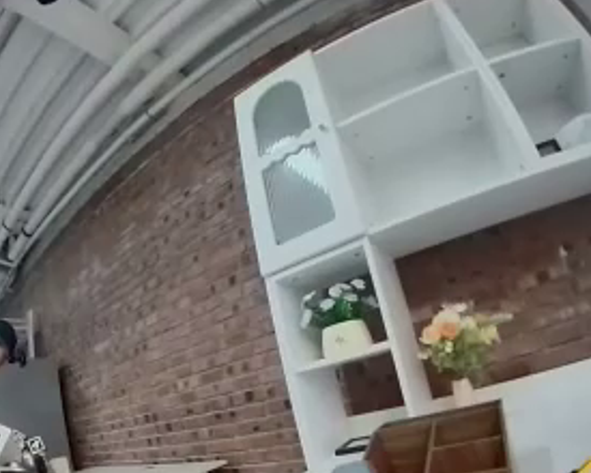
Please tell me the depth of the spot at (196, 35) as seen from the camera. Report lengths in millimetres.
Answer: ~1490 mm
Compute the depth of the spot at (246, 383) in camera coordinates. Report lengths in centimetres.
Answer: ~117.4 cm
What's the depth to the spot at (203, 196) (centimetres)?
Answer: ~157.2 cm
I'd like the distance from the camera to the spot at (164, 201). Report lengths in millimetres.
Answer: ~1733 mm
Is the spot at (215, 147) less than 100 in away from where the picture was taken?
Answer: yes
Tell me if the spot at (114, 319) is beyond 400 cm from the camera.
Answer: no
